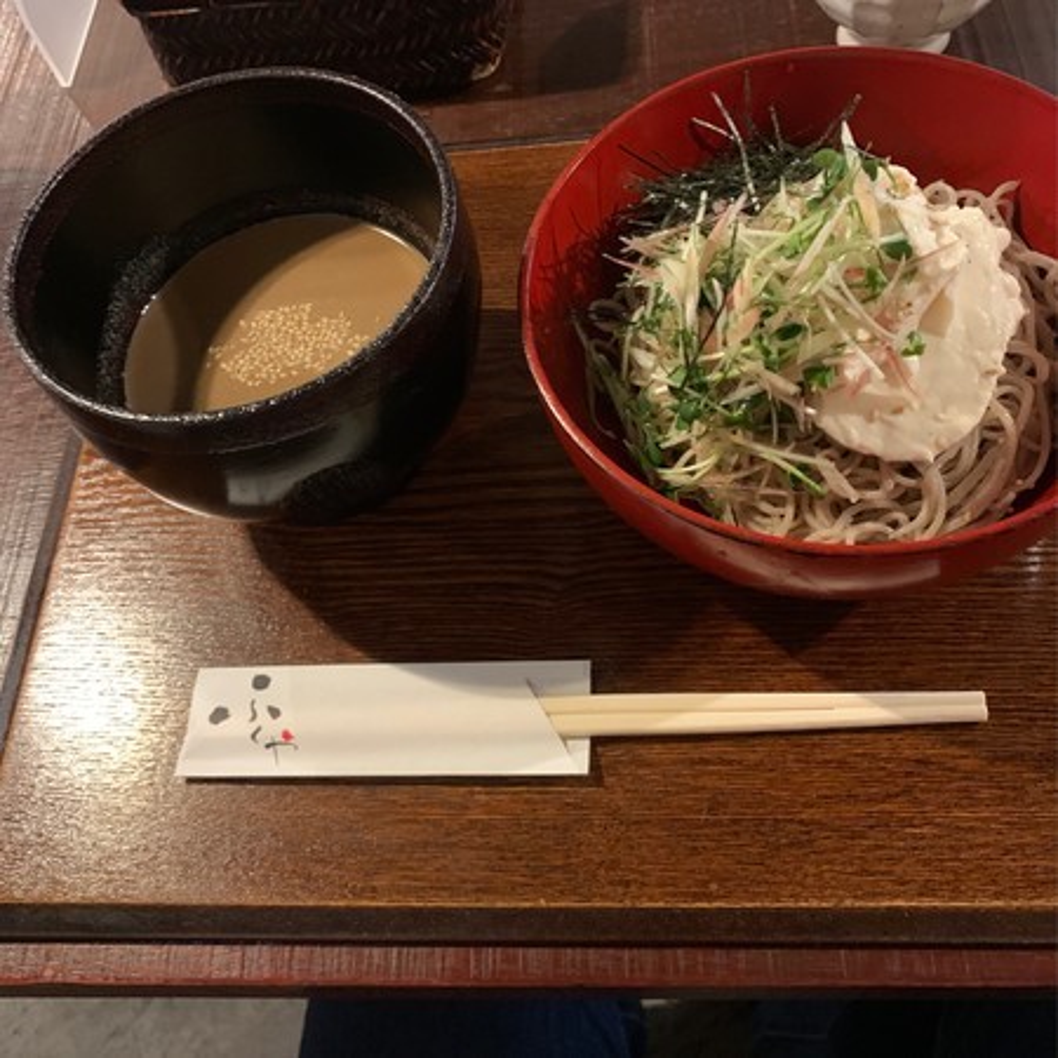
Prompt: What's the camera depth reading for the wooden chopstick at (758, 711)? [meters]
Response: ~0.522 m

